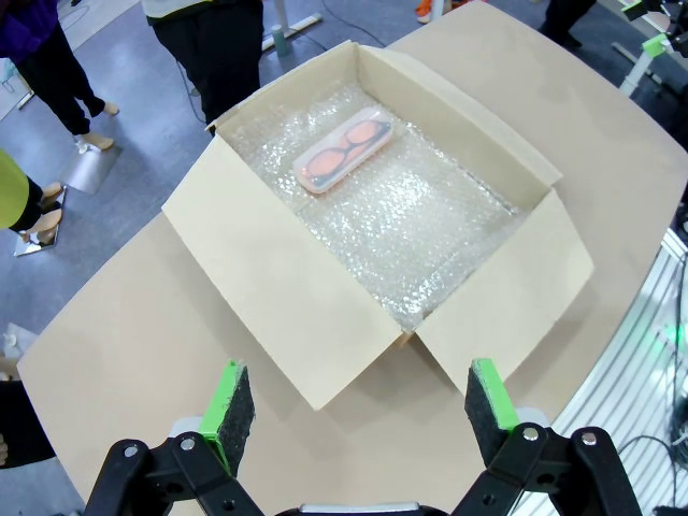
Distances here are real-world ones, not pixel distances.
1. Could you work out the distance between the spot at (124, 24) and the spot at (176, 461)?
approx 327.0 cm
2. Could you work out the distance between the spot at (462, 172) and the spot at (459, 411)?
approx 32.8 cm
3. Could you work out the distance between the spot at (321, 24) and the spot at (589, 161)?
approx 199.7 cm
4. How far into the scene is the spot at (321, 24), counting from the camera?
Roughly 201.1 cm.
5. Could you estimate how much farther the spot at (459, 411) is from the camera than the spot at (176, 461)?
34.7 cm behind.
